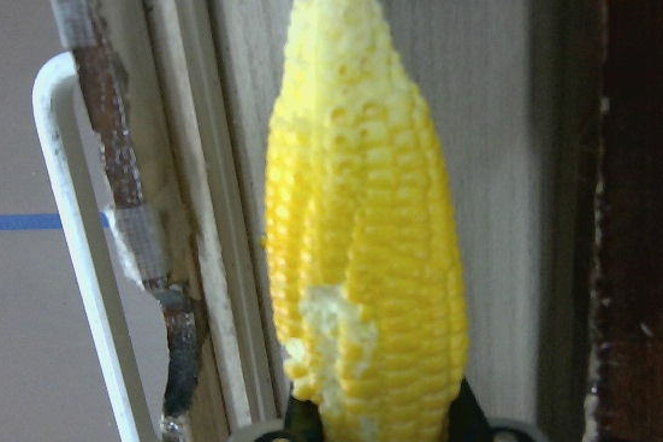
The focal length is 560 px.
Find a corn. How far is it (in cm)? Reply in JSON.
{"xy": [361, 240], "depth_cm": 11.7}
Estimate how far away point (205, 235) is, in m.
0.174
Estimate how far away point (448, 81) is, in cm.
16.2
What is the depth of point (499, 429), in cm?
11.6
